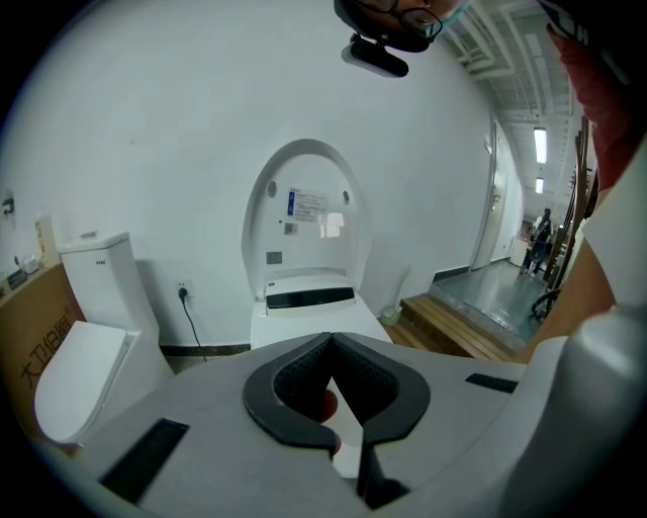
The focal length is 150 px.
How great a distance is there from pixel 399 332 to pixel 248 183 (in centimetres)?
118.9

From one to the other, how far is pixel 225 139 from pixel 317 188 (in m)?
0.38

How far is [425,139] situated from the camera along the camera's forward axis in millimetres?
664

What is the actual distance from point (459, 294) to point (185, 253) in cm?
173.3

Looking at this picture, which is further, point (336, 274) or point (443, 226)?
point (443, 226)

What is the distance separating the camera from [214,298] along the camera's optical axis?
1.876 feet

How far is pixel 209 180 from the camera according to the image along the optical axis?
0.43 meters

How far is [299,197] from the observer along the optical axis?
1.593 feet

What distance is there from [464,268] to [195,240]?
2.09 metres

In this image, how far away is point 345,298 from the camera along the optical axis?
505 mm

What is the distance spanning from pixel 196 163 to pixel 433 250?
4.556 feet

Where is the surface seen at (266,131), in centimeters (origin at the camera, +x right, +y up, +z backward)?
(-21.3, 45.4, -43.6)

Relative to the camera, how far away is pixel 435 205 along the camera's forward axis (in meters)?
0.85

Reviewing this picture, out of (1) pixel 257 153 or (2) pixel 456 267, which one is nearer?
(1) pixel 257 153

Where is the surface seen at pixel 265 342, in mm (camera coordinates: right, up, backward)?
(-163, -231, -368)

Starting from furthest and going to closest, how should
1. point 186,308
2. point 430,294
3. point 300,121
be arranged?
point 430,294
point 186,308
point 300,121

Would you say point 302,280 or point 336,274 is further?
point 336,274

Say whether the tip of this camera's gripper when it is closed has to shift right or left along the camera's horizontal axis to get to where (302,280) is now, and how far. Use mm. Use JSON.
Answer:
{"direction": "left", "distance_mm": 87}

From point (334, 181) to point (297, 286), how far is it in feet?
1.29

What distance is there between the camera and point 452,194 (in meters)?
0.89

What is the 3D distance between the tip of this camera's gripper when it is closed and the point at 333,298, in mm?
388

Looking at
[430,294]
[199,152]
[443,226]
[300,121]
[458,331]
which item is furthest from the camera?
[430,294]

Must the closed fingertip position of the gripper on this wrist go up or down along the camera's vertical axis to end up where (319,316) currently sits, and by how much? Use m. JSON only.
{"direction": "down", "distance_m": 0.130}

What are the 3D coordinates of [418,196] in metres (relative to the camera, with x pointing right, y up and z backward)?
(0.533, 0.351, -0.773)

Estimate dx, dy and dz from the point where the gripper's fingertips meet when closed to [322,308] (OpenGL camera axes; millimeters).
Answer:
(-16, -107, -358)

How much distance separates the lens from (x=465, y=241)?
3.690 feet

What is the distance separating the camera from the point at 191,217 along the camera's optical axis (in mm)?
445
